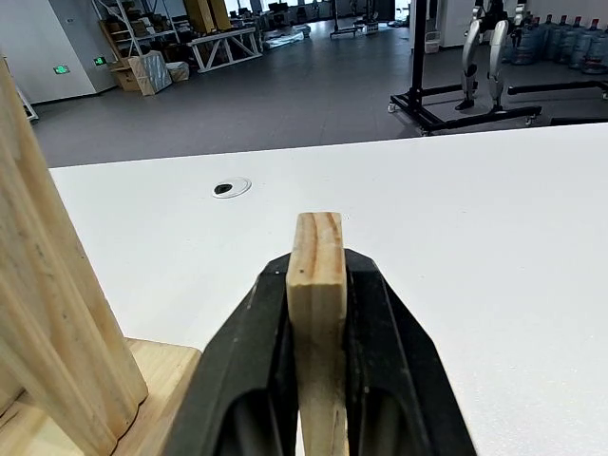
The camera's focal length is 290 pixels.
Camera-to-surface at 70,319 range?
about 4.8 inches
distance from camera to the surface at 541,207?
about 12.0 inches
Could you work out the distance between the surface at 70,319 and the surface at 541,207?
about 15.4 inches
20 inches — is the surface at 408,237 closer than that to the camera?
yes
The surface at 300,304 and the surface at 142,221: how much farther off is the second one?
about 13.0 inches
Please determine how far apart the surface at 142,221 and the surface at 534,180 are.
about 19.7 inches
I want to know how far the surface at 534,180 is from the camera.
about 13.5 inches
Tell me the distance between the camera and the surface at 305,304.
about 2.5 inches
